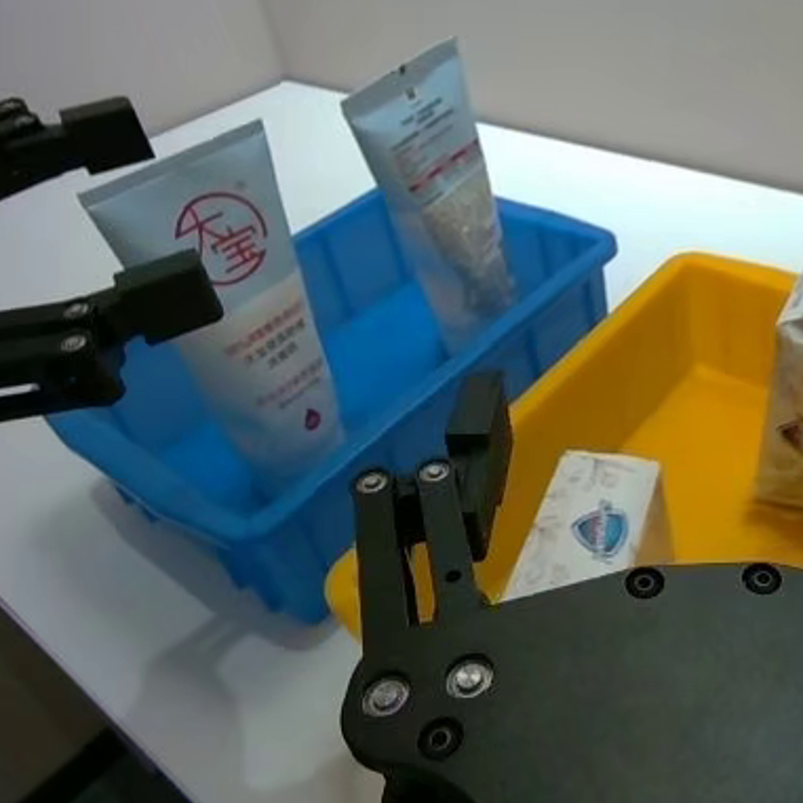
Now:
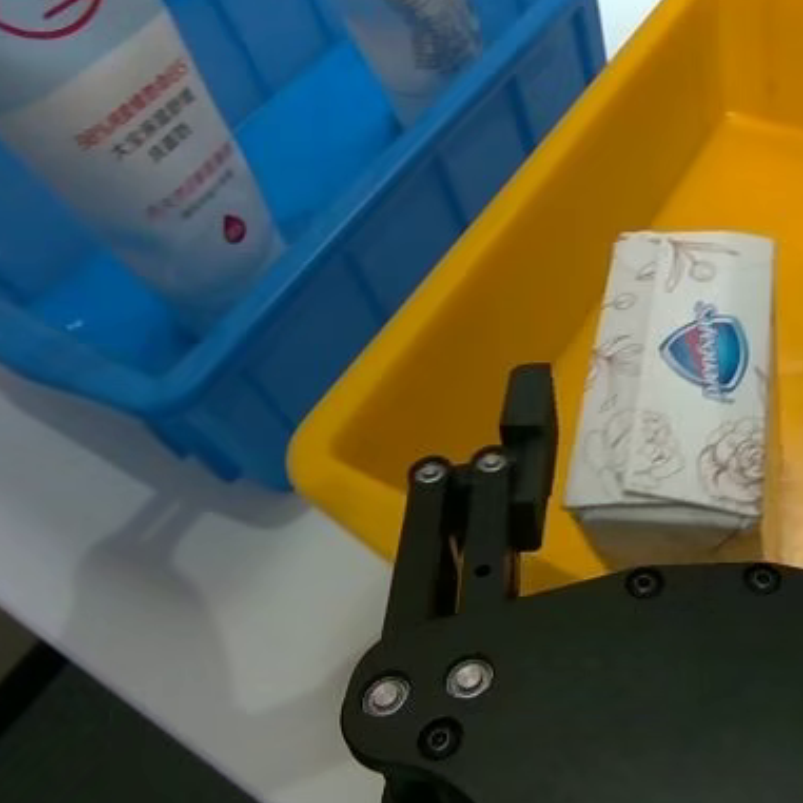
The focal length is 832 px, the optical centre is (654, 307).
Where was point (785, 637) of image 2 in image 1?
on the gripper
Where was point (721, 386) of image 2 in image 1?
[605, 553]
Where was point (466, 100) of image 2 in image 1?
[493, 343]
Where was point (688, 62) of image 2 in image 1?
[661, 326]
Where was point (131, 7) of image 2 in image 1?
[279, 266]
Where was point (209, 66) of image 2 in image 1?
[315, 298]
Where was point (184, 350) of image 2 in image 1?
[254, 508]
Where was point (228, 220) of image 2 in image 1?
[309, 412]
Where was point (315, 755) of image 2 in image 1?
out of view
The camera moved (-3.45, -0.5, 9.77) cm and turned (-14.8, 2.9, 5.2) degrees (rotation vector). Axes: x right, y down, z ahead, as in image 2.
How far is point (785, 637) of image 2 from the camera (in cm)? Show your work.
Match in image 1: it moves with the camera, so can't triangulate
Depth by eye ~ 11.1 cm
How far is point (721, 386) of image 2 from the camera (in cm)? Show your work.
Match in image 1: (605, 553)
Lens distortion: small
Corrected for the turn = (605, 553) rotated by (14.8, -2.9, -5.2) degrees = (577, 337)
Shift in x = 577 - 721 = -144 px
Pixels from centre = 577 - 654 = -77 px
Depth = (focal length * move right - pixels from centre * move ahead) / shift = (832 * (-3.45) - (-77) * 9.77) / (-144) = (-2870.4 - (-752.29)) / (-144) = -2118.11 / (-144) = 14.7 cm
